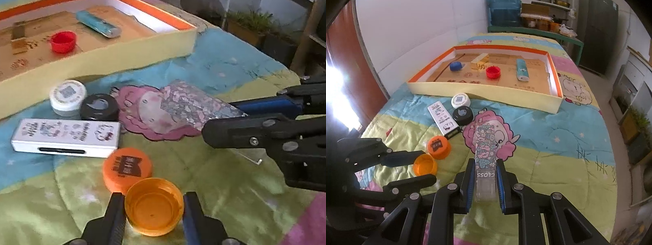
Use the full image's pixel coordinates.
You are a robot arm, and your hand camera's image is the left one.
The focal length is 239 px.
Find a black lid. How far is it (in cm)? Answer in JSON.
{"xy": [99, 107], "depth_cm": 17.3}
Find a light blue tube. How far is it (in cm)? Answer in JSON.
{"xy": [98, 23], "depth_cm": 27.5}
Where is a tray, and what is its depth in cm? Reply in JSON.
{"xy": [65, 68], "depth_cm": 18.0}
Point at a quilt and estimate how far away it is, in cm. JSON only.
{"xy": [3, 216], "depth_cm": 11.7}
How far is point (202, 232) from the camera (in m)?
0.088
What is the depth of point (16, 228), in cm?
11.4
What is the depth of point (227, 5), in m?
1.248
